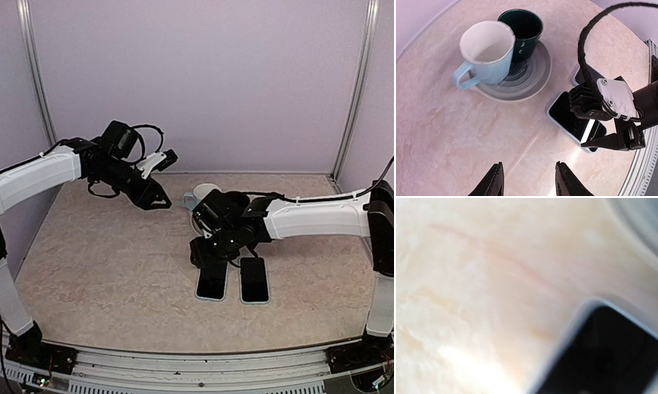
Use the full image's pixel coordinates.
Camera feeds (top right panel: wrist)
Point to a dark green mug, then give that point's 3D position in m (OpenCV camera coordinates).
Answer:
(522, 30), at (-0.011, -0.155, 0.307)

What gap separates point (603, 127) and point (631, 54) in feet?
1.056

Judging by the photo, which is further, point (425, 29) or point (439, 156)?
point (425, 29)

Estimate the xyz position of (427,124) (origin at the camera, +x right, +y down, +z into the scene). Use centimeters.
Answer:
(-21.5, 5.6, 25.7)

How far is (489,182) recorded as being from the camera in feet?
0.223

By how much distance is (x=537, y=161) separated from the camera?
0.900ft

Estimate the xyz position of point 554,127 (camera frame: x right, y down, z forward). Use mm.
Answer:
(59, 62, 300)

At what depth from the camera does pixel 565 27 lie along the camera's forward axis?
39.0cm

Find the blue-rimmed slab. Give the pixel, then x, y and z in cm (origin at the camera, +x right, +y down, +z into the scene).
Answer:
(596, 128), at (16.1, 7.1, 30.4)

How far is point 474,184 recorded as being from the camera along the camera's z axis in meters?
0.241

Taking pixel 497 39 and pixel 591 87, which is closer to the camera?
pixel 591 87

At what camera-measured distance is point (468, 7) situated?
362 millimetres

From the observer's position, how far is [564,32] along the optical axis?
382mm

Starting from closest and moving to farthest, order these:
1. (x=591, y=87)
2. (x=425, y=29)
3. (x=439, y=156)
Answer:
(x=591, y=87)
(x=439, y=156)
(x=425, y=29)

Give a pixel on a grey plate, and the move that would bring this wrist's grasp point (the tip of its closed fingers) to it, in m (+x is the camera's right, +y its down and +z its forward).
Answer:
[540, 71], offset (0.028, -0.110, 0.225)

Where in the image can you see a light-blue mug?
(488, 53)

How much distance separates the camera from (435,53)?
30.5 centimetres

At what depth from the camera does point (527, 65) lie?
1.048 ft

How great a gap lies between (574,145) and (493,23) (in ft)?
0.948

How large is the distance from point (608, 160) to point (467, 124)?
0.340 metres

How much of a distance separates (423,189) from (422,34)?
0.408 m
